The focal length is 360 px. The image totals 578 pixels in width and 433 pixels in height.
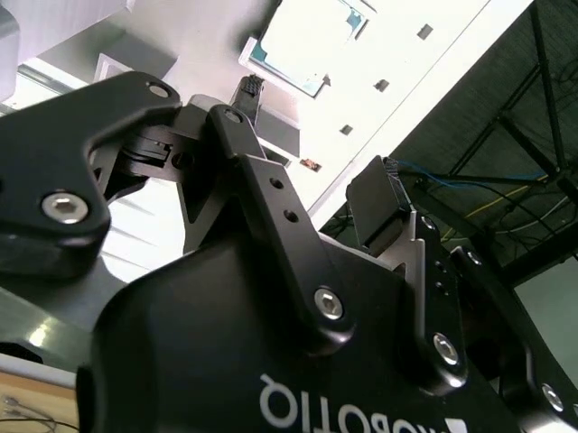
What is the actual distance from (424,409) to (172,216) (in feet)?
0.94

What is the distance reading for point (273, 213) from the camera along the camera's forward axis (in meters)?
0.08

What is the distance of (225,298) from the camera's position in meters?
0.07

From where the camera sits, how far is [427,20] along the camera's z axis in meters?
0.22

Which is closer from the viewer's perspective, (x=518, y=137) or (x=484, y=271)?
(x=484, y=271)

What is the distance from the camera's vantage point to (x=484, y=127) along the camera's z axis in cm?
113.2

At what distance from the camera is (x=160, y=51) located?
0.22 m

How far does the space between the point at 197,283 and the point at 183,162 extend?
0.178ft

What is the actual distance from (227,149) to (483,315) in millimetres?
88

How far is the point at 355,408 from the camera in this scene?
6.5 cm

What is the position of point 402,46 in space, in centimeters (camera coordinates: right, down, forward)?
(7.3, -10.8, 22.6)

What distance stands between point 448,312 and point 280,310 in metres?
0.04

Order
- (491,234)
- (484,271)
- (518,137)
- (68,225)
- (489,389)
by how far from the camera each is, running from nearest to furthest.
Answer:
1. (68,225)
2. (489,389)
3. (484,271)
4. (518,137)
5. (491,234)

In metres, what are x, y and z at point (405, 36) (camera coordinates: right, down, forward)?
(0.075, -0.112, 0.223)

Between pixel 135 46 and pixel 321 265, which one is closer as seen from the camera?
pixel 321 265

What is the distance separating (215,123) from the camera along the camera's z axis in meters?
0.11

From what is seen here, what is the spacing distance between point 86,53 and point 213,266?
0.22 m

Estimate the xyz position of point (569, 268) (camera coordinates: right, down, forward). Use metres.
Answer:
(0.851, 0.160, 1.065)

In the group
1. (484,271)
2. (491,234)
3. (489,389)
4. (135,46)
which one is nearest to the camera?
(489,389)

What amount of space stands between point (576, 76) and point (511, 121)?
203mm

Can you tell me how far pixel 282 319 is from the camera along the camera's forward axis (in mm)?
70

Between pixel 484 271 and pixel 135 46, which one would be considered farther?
pixel 135 46

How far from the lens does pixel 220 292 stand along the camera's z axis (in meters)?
0.07
